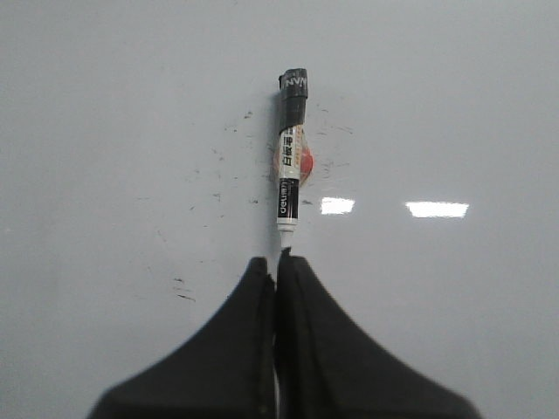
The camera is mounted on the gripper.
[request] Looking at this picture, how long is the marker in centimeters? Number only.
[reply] 12.8
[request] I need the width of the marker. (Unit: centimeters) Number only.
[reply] 1.5
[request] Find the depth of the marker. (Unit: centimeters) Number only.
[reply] 30.2
